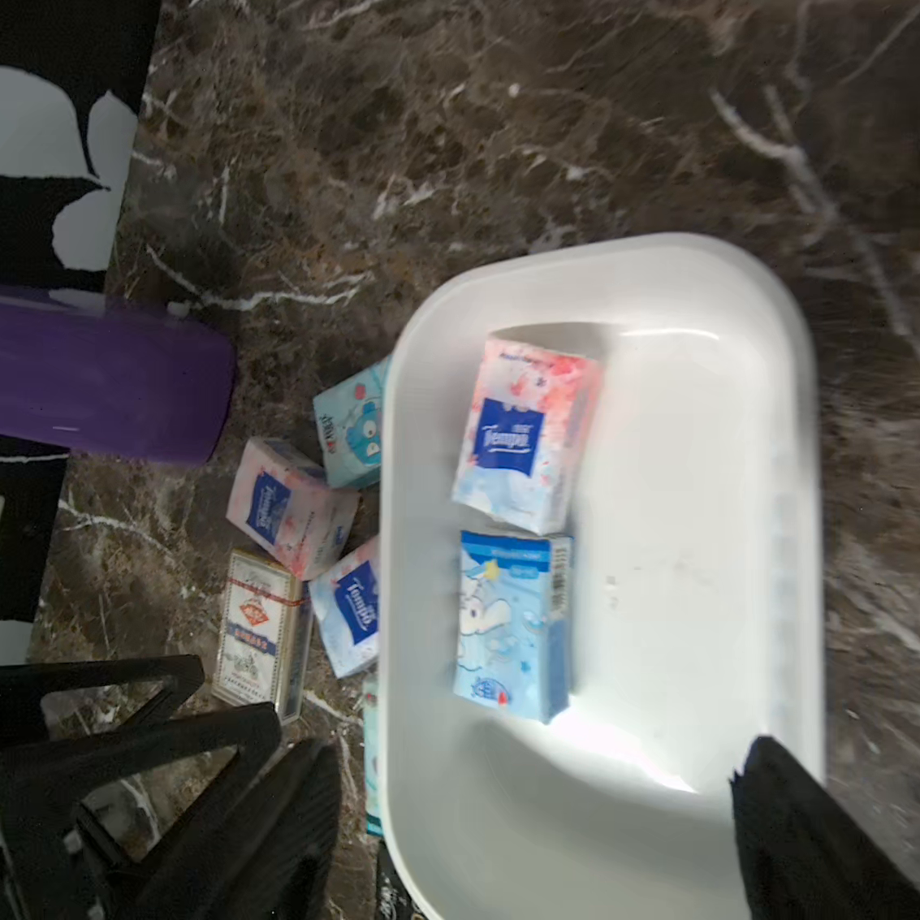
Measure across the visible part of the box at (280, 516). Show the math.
Real size: about 5.3 cm
Edges: (261, 545), (317, 465)
Size in the image = sqrt((317 - 261)^2 + (545 - 465)^2) = 98 px
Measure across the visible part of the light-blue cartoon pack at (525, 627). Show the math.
Real size: about 4.9 cm
Edges: (459, 625), (567, 629)
Size in the image = sqrt((567 - 459)^2 + (629 - 625)^2) = 108 px
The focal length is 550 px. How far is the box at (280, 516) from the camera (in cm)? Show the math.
Distance = focal length * real size / size in the image = 550 * 5.3 / 98 = 29.7 cm
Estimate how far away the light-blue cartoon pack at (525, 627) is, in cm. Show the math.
Distance = focal length * real size / size in the image = 550 * 4.9 / 108 = 25.0 cm
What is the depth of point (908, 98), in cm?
21.3
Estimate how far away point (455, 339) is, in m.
0.248
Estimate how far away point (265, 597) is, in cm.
32.6
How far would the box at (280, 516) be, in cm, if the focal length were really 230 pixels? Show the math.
Distance = focal length * real size / size in the image = 230 * 5.3 / 98 = 12.4 cm
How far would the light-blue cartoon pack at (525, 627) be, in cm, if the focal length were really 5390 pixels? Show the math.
Distance = focal length * real size / size in the image = 5390 * 4.9 / 108 = 244.5 cm
